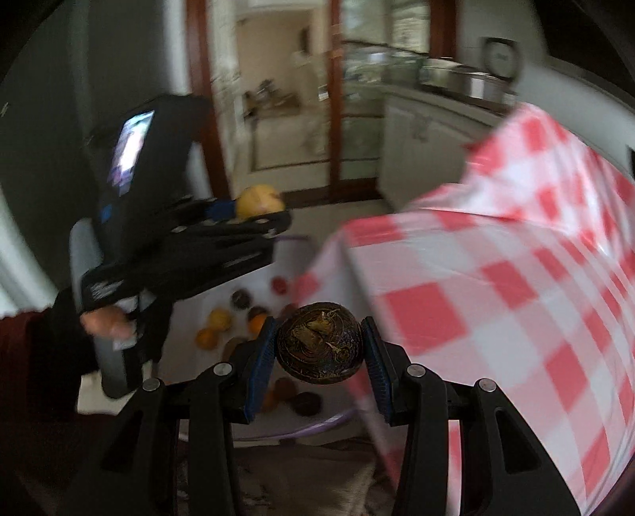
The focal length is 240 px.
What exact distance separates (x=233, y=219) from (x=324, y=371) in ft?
0.547

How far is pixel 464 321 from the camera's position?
6.36 inches

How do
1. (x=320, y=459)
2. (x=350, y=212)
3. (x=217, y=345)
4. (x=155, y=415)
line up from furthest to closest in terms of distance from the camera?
(x=350, y=212)
(x=217, y=345)
(x=320, y=459)
(x=155, y=415)

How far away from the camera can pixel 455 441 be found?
91mm

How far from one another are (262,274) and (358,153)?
1326mm

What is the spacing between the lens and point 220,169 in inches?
51.44

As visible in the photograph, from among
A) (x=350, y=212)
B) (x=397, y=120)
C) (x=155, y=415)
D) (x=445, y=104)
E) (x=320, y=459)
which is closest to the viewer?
(x=155, y=415)

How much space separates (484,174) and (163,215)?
0.329m

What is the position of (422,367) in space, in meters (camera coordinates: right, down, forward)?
(0.037, 0.037, 0.075)

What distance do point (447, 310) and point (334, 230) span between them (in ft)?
4.028

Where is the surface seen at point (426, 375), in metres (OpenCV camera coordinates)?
(0.037, 0.038, 0.071)

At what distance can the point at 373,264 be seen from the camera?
0.679 ft

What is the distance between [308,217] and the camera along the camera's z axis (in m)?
1.470

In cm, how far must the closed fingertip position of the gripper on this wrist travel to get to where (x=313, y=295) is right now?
11.2

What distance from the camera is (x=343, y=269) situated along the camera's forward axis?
0.219 m

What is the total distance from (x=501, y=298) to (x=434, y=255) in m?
0.078

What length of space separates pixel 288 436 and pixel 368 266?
0.635 feet

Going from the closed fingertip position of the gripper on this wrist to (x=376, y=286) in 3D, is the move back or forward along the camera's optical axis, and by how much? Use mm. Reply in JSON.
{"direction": "forward", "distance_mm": 60}

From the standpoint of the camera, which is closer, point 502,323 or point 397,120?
point 502,323

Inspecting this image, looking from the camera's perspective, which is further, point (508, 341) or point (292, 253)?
point (292, 253)

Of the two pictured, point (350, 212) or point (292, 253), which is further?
point (350, 212)

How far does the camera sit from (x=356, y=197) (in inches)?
63.68

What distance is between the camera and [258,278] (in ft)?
1.581

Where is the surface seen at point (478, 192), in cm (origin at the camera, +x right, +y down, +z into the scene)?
(19.4, -8.7, 24.3)

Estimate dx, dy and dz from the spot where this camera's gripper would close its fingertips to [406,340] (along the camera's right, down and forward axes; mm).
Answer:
(59, 16, 25)

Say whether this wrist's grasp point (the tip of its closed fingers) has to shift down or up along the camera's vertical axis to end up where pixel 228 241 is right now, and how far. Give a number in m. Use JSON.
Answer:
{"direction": "up", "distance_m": 0.050}

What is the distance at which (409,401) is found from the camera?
0.065m
